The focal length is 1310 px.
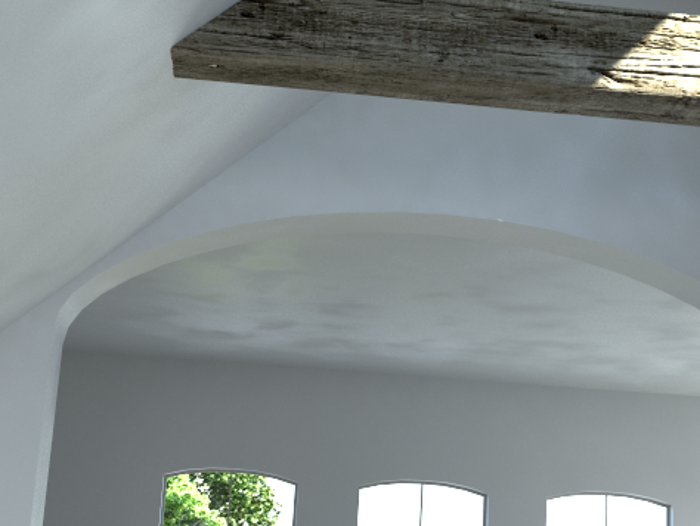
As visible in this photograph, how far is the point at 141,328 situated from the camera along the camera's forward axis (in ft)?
27.9

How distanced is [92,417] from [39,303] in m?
5.19

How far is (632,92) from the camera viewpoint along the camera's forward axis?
11.0 feet

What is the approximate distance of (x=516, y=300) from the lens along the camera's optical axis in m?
7.14

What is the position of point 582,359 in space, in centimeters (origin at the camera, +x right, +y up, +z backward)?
(155, -64, -867)

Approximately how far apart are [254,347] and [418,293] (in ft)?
6.95

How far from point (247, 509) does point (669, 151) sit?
5535 millimetres

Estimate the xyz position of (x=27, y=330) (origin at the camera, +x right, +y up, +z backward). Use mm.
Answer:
(-1051, -220, -4309)

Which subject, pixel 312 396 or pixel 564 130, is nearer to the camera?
pixel 564 130

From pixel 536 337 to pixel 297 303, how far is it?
1568 mm

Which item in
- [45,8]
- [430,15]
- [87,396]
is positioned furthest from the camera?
[87,396]

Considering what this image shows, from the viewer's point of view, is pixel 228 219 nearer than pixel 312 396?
Yes

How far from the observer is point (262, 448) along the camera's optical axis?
9.42 m

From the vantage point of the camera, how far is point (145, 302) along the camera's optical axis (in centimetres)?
772

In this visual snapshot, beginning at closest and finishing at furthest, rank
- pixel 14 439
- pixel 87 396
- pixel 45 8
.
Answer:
pixel 45 8 < pixel 14 439 < pixel 87 396

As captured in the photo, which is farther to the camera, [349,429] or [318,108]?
[349,429]

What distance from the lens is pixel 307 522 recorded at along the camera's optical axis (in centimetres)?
931

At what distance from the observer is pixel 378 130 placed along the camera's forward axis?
15.1 ft

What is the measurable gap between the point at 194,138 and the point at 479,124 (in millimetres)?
1138

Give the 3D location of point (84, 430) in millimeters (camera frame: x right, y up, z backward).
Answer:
(-1876, -1189, -9333)

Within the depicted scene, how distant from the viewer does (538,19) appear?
337 centimetres

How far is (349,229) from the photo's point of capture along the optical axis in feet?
15.5

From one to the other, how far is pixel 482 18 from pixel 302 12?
0.46 m
